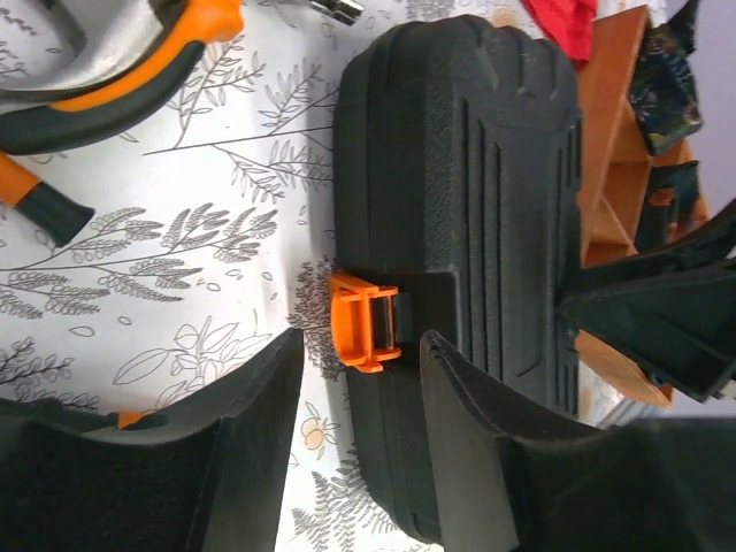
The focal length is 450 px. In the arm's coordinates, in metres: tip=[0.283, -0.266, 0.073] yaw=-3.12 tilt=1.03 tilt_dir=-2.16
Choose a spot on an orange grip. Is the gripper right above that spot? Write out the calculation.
Orange grip: at (18, 181)
Spot straight below the gripper: (261, 314)
Gap right in the image ≈ -0.082 m
Gap up in the image ≈ 0.049 m
Image right, in the arm's axes = (cos(yaw), sin(yaw)) = (cos(-3.12), sin(-3.12)) = (-1.000, -0.022)
Image up, in the arm's axes = (-sin(yaw), cos(yaw)) = (0.022, -1.000)
Move = gap right · image right + gap up · image up = -0.082 · (-1.000, -0.022) + 0.049 · (0.022, -1.000) = (0.083, -0.047) m
Goal = tip + move = (0.283, -0.266) + (0.083, -0.047) = (0.366, -0.313) m
Length of the move = √(0.083² + (-0.047)²) = 0.095 m
Lined up (within 0.02 m)? 0.095 ≥ 0.02, so no
